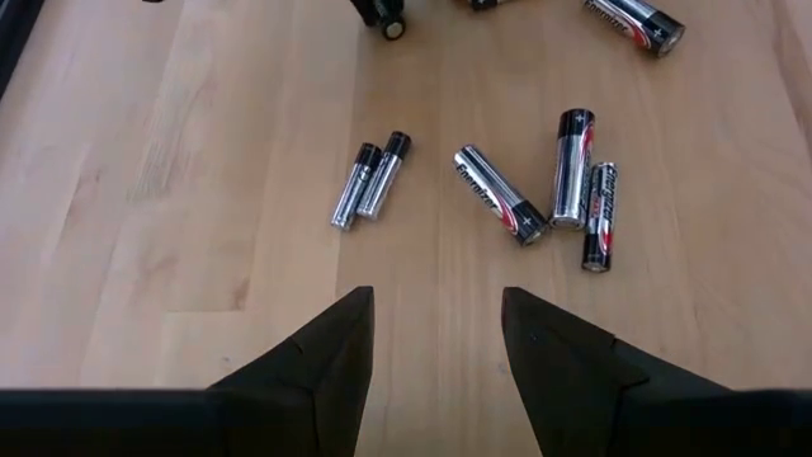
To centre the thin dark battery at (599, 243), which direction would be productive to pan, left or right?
right

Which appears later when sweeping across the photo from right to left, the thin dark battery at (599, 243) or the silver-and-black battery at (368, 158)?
the silver-and-black battery

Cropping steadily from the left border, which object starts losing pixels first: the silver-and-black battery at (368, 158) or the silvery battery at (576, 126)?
the silver-and-black battery

